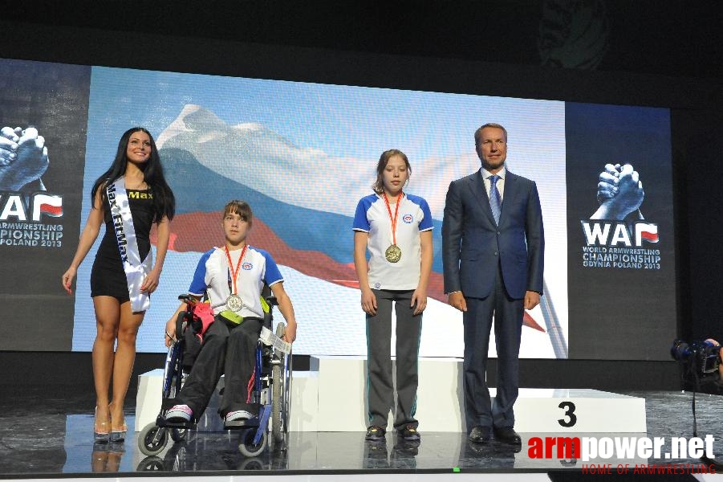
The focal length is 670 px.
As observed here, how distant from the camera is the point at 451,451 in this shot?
8.70ft

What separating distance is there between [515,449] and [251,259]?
1.32 meters

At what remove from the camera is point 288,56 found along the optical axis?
5.55 metres

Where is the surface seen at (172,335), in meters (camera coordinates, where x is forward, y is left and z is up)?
(2.58, 0.73, -0.36)

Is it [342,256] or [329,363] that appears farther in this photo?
[342,256]

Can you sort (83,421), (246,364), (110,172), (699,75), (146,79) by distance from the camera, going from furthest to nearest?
(699,75) → (146,79) → (83,421) → (110,172) → (246,364)

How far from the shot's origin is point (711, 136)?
615 cm

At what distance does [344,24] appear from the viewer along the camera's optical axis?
566 centimetres

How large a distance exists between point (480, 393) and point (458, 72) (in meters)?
3.59

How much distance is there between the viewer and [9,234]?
5004 millimetres

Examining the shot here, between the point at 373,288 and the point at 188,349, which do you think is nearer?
the point at 188,349

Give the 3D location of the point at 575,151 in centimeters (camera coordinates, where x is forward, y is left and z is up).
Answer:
(589, -188, 78)

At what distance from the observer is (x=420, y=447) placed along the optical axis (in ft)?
8.98

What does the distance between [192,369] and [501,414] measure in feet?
4.37

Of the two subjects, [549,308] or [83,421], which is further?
[549,308]

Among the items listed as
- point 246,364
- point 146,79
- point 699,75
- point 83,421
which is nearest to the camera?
point 246,364

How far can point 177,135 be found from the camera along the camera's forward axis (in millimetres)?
5266

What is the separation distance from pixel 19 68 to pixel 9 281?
1633 millimetres

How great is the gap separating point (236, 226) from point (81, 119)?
2975mm

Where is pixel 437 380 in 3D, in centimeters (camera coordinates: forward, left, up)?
(328, -37, -68)

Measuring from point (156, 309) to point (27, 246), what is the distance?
3.51ft

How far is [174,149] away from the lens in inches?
207

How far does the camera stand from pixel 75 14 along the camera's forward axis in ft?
17.3
